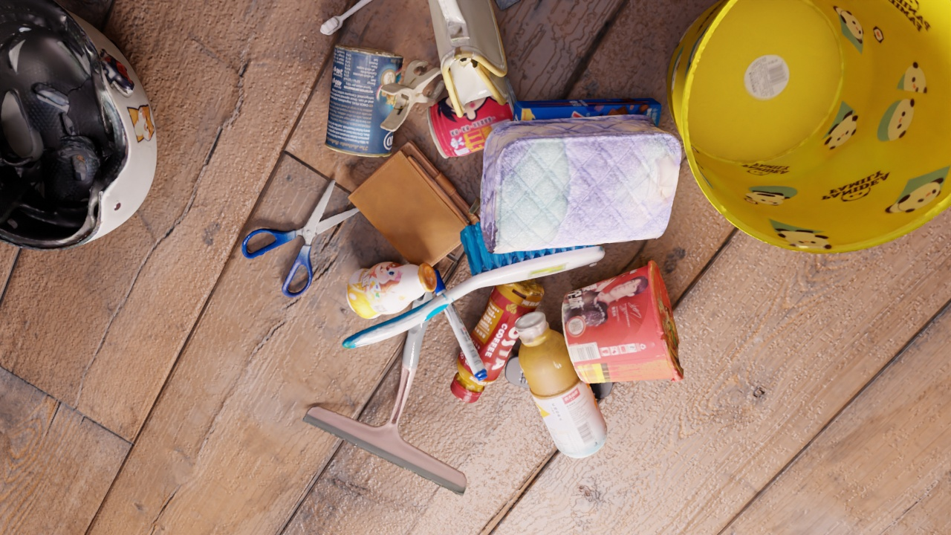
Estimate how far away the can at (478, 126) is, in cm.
74.8
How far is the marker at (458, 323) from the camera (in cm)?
82.2
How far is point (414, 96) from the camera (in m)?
0.712
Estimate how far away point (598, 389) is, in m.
0.849
